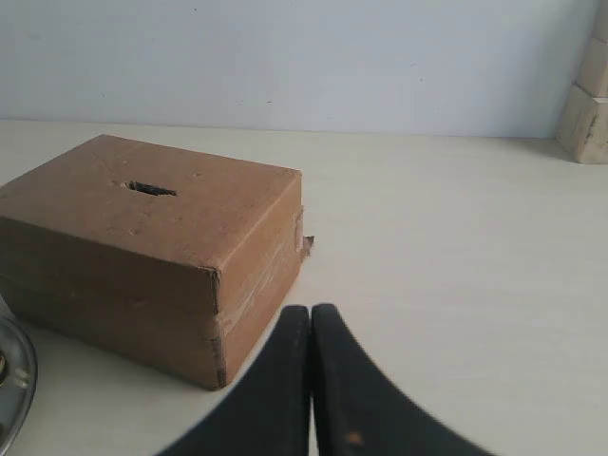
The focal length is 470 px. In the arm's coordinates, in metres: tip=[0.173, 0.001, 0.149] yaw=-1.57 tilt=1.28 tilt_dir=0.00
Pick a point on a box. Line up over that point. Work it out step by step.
Box: at (143, 246)
Where the gripper would land: below the picture
Offset right in the picture: about -0.092 m
Offset up in the picture: about 0.131 m
Picture right, in the arm's axes = (cos(yaw), sin(yaw)) = (cos(-1.57), sin(-1.57)) = (0.001, -1.000)
Picture up, in the arm's axes = (-sin(yaw), cos(yaw)) = (1.000, 0.001)
Move = offset right * picture right + offset up * picture up = -0.092 * (0.001, -1.000) + 0.131 * (1.000, 0.001) = (0.131, 0.092) m
Goal = tip + move = (0.173, 0.001) + (0.131, 0.092) = (0.304, 0.093) m
Length of the move = sqrt(0.131^2 + 0.092^2) = 0.160 m
Lined up before the move (within 0.02 m)? 0.160 >= 0.02, so no
